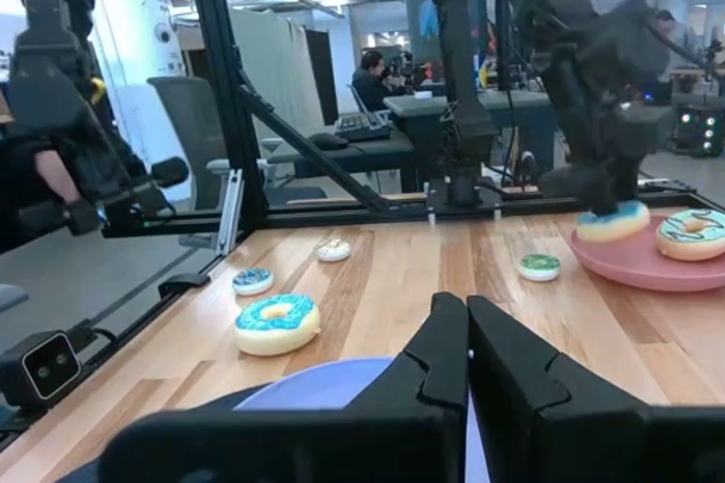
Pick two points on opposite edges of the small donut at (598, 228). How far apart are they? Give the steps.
Physical size ≈ 8.5 cm
Opposite edges: (577, 233), (648, 212)
Size in pixels = sqrt((648 - 577)^2 + (233 - 212)^2) = 74 px
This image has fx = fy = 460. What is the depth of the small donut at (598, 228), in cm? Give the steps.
Depth = focal length * physical size / size in pixels = 460 * 8.5 / 74 = 52.8 cm
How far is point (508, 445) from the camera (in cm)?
7.1
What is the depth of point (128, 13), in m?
2.320
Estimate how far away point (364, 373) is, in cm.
35.2
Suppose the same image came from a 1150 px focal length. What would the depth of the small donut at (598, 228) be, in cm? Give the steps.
Depth = focal length * physical size / size in pixels = 1150 * 8.5 / 74 = 132.1 cm
